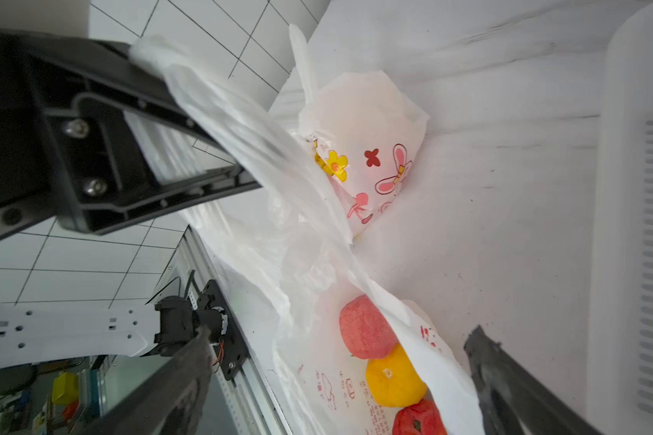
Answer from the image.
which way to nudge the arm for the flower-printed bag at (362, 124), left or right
right
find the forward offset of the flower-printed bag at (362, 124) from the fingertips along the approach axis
273 millimeters
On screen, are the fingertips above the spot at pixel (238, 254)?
no
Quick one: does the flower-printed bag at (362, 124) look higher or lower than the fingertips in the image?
higher
